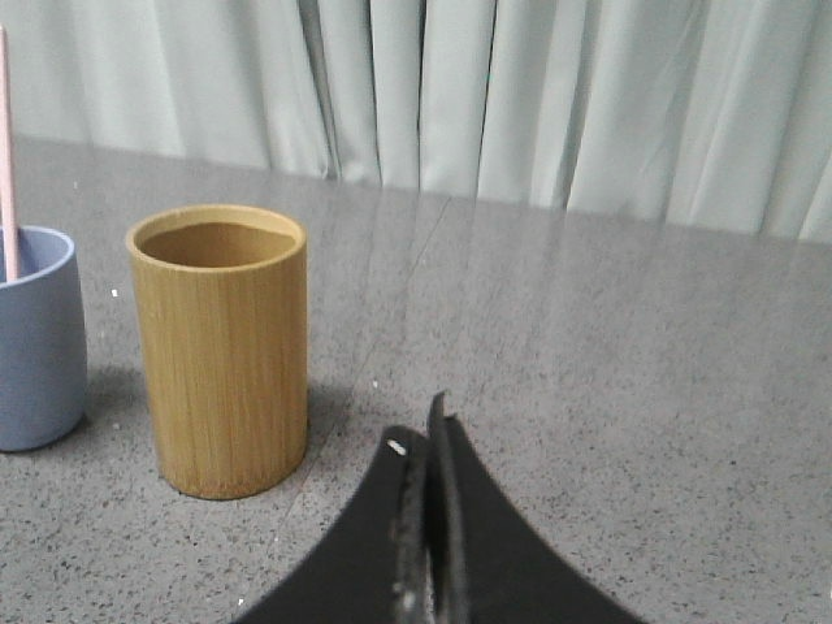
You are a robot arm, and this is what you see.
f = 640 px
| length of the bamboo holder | 152 mm |
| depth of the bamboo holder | 275 mm |
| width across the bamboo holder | 76 mm |
